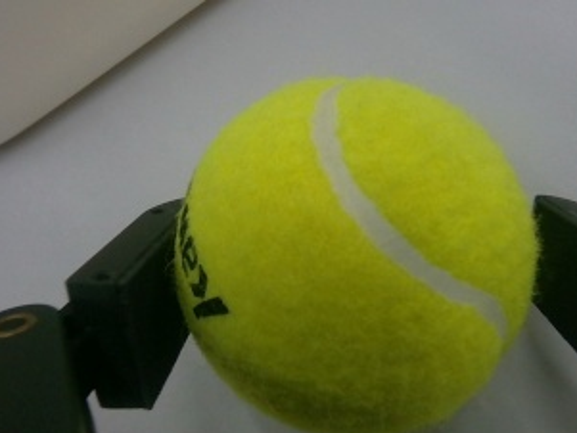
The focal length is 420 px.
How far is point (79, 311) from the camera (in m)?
0.07
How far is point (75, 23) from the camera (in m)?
0.13
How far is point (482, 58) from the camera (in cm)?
14.1
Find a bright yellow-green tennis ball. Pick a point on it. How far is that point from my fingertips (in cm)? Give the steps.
Where the fingertips would meet: pixel (369, 253), depth ≈ 11.2 cm
Bright yellow-green tennis ball: pixel (359, 246), depth ≈ 6.0 cm
Ahead = object depth - fingertip depth = 6.0 - 11.2 = -5.2 cm
Right of the fingertips ≈ -0.6 cm
Down from the fingertips ≈ -0.4 cm
Total distance = sqrt(ahead^2 + right^2 + down^2) = sqrt((-5.2)^2 + (-0.6)^2 + (-0.4)^2) = 5.2 cm
